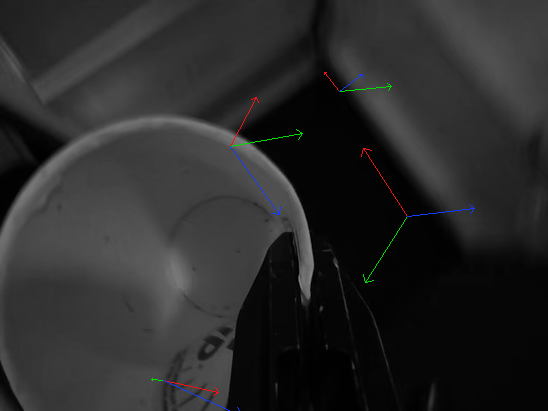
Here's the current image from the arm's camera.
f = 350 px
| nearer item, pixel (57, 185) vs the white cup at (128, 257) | Pixel (57, 185). |
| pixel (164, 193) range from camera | 12.8 centimetres. |
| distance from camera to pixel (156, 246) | 14.1 centimetres. |
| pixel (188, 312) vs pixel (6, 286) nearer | Pixel (6, 286). |
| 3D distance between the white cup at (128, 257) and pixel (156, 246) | 1.3 centimetres. |
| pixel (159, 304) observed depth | 13.7 centimetres. |
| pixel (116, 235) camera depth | 12.3 centimetres. |
